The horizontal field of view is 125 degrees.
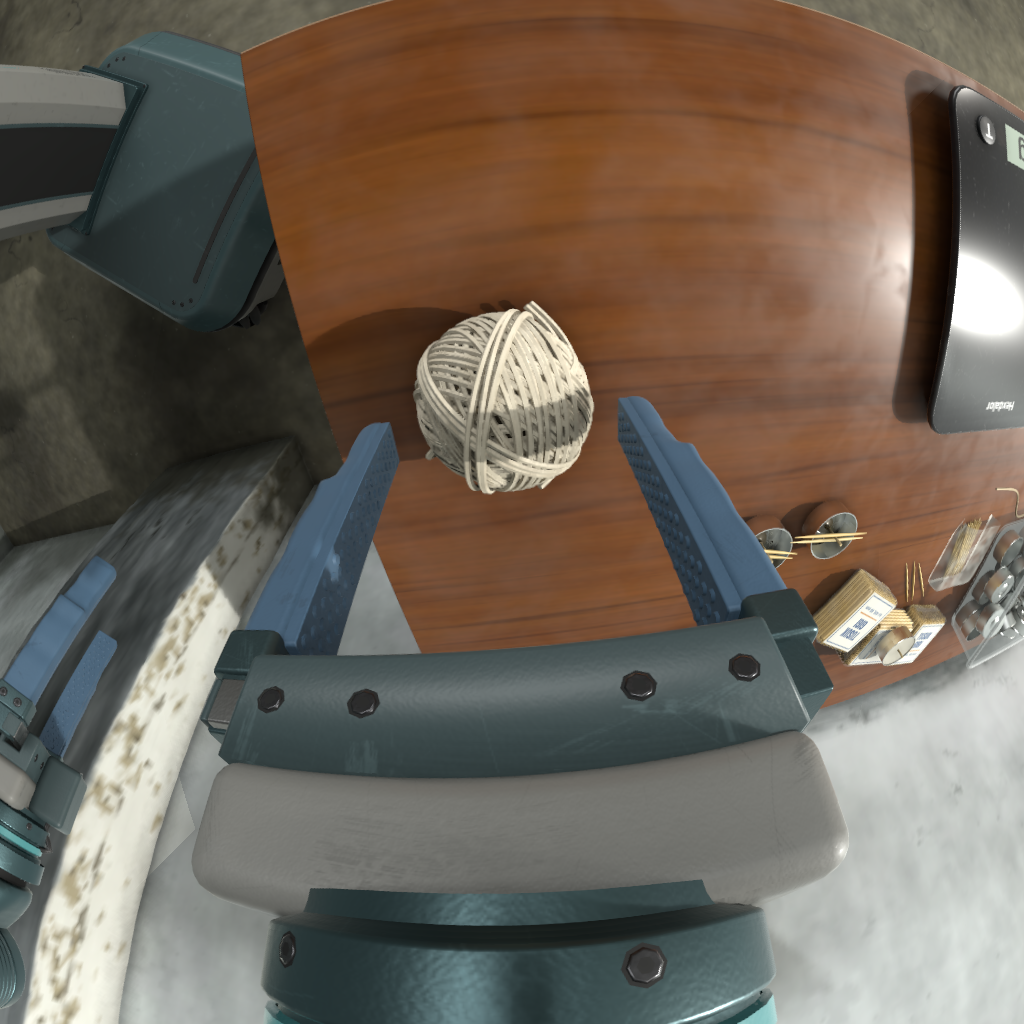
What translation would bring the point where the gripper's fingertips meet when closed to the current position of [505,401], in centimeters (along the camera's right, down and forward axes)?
(0.0, -0.7, -1.2)

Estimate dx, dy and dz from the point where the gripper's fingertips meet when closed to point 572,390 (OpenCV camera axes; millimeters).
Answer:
(24, -13, -5)

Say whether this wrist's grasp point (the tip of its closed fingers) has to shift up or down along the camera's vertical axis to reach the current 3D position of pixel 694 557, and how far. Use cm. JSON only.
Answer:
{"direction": "down", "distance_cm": 4.0}

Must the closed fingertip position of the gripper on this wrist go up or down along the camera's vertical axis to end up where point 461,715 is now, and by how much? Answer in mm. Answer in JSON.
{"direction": "down", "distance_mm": 56}

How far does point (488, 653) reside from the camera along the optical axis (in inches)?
2.51

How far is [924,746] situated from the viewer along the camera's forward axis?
1.179 feet

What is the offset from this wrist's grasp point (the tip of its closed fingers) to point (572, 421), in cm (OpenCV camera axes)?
(2.4, -0.3, 0.0)

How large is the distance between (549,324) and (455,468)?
0.074 m

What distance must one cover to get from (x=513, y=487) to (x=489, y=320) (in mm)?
66

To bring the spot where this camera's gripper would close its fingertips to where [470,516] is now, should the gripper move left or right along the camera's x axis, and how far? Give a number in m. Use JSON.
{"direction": "left", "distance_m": 0.020}

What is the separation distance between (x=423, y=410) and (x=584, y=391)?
60mm

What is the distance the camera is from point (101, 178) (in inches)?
16.43

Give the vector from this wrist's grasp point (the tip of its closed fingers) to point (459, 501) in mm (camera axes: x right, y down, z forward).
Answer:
(-26, 24, 85)

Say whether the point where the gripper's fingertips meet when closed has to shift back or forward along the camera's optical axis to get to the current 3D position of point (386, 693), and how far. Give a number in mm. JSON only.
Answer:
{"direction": "back", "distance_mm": 106}

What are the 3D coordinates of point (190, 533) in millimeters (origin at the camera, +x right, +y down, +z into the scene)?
(-597, 40, 728)

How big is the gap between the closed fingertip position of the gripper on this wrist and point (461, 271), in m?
0.077

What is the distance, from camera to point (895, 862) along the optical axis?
0.886ft

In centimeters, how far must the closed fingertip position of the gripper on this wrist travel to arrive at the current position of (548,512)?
9.8

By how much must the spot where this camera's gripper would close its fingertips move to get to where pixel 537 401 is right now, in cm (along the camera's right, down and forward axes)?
(1.1, -0.8, -1.1)

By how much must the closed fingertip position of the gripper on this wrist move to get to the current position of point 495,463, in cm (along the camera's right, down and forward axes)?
(-0.3, 1.3, 0.0)
